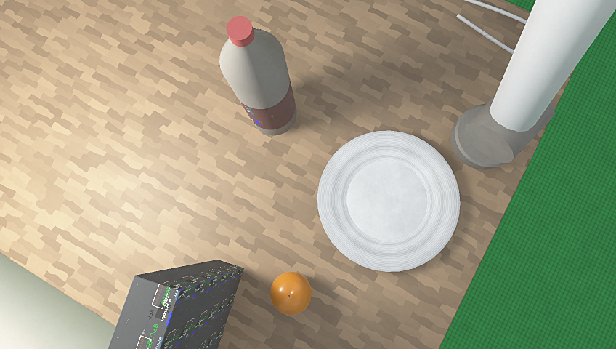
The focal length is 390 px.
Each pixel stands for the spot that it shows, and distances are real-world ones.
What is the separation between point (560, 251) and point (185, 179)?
4.739ft

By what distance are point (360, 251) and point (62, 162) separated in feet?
1.947

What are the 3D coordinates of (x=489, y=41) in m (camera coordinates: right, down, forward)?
(0.353, -0.258, 0.761)

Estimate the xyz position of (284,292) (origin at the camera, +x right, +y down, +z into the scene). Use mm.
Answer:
(-38, 192, 640)

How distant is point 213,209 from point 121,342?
0.354 meters

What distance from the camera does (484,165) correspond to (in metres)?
0.690

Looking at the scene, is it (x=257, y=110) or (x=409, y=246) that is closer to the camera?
(x=257, y=110)

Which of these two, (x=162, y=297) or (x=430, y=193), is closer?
(x=162, y=297)

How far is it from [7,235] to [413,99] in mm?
811

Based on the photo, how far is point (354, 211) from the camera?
715mm

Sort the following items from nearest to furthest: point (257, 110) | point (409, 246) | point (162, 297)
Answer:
point (162, 297) → point (257, 110) → point (409, 246)

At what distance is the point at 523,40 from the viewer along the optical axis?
0.435 metres

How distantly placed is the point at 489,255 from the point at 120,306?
1.311m

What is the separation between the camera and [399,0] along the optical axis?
2.569 ft

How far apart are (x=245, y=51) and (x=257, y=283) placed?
0.416m

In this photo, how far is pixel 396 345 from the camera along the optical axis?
67.9 cm

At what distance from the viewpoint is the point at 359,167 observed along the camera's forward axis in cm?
72.7

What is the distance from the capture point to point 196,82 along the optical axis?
774 millimetres

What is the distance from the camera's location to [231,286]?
2.121 feet

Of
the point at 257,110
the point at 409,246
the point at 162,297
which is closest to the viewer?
the point at 162,297

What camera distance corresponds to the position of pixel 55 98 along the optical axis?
782 mm

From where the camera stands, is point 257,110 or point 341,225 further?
point 341,225

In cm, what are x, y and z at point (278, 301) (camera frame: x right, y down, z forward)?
(-4.8, 20.7, 64.2)
